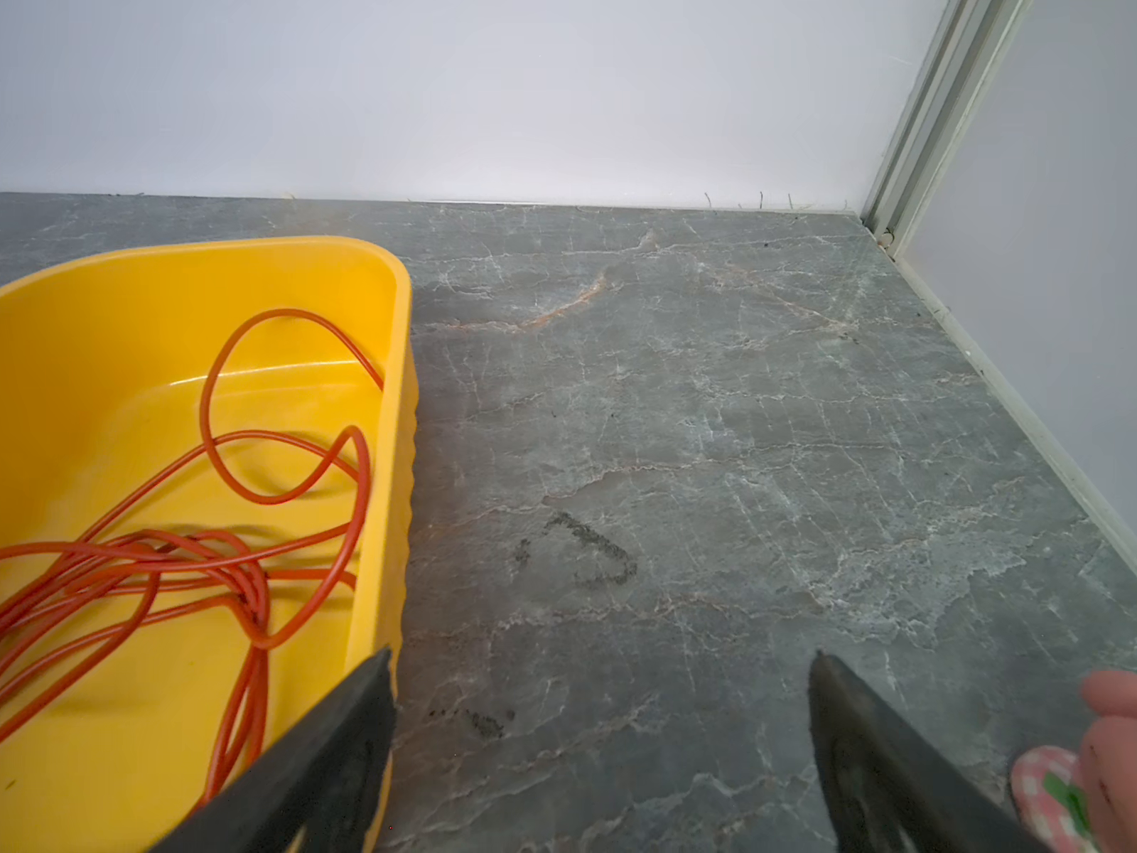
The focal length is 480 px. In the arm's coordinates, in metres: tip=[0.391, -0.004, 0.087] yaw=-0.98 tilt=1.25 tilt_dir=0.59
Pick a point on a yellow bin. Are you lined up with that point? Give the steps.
Yellow bin: at (57, 310)
Where the gripper would land if lowered straight down: (592, 767)
Offset right in the picture ≈ -0.223 m
Offset up in the picture ≈ 0.139 m
Picture right, in the arm's axes = (cos(yaw), sin(yaw)) = (cos(-0.98), sin(-0.98)) = (0.557, -0.830)
Picture up, in the arm's axes = (-sin(yaw), cos(yaw)) = (0.830, 0.557)
Move = offset right · picture right + offset up · picture up = -0.223 · (0.557, -0.830) + 0.139 · (0.830, 0.557) = (-0.009, 0.263) m
Goal = tip + move = (0.391, -0.004) + (-0.009, 0.263) = (0.382, 0.259) m
Distance to move = √((-0.009)² + 0.263²) = 0.263 m
Lined up (within 0.02 m)? 0.263 ≥ 0.02, so no
